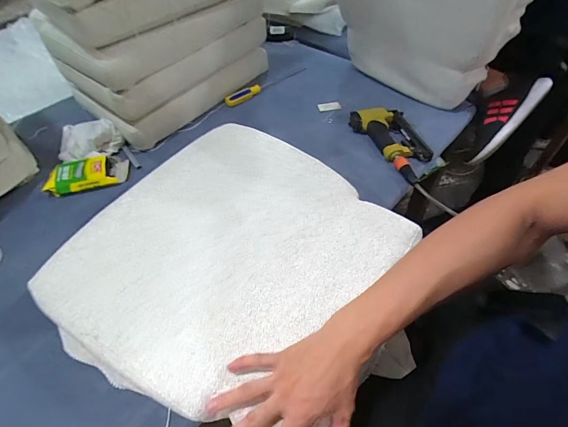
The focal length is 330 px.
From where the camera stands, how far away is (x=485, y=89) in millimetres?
906

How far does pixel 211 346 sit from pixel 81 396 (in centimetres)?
22.8

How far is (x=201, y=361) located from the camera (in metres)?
0.434

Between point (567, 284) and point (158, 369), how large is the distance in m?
1.633

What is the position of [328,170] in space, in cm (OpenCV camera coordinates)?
(8.9, -8.6, 65.8)

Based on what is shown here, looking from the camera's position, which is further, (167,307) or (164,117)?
(164,117)

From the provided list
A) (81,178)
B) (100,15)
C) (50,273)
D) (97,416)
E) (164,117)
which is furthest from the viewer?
(164,117)

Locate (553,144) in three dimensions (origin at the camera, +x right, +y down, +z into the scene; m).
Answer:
(1.000, -0.256, 1.227)

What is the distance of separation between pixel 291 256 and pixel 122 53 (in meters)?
0.592

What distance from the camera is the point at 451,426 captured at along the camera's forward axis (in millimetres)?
357

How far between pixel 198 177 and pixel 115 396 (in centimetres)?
37.7

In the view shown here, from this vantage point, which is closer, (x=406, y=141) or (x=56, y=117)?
(x=406, y=141)

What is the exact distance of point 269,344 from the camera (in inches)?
17.47

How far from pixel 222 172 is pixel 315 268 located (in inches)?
10.41

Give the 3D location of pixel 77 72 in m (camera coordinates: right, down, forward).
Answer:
(-0.516, -0.351, 0.825)

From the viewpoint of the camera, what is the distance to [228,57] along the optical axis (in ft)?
3.126

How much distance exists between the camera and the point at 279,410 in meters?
0.369

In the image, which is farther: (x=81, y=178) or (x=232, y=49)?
(x=232, y=49)

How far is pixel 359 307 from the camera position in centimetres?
37.9

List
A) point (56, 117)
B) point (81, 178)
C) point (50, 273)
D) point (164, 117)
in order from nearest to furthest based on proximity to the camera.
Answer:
point (50, 273), point (81, 178), point (164, 117), point (56, 117)

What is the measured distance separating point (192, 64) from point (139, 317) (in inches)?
27.09

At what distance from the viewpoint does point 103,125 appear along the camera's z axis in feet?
2.707

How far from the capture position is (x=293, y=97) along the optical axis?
943mm
